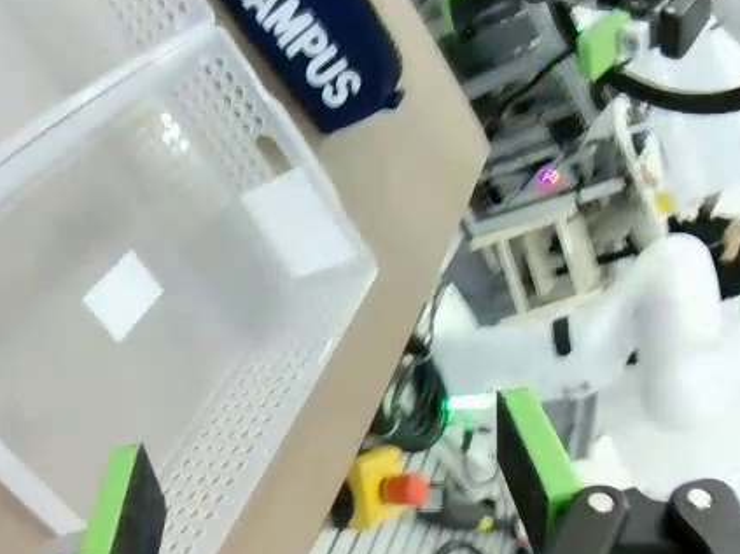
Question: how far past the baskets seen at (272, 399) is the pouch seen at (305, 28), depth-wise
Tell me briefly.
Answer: 10.1 cm farther.

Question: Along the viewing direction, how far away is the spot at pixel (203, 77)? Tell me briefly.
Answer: 40.4 cm or so.

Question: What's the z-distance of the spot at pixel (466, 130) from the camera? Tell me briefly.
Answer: I'd say 76.8 cm.

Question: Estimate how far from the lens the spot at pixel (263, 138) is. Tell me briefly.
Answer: Its depth is about 45.3 cm.

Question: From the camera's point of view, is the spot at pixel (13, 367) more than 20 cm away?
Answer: yes

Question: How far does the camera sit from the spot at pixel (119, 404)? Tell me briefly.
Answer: Looks like 36.0 cm.

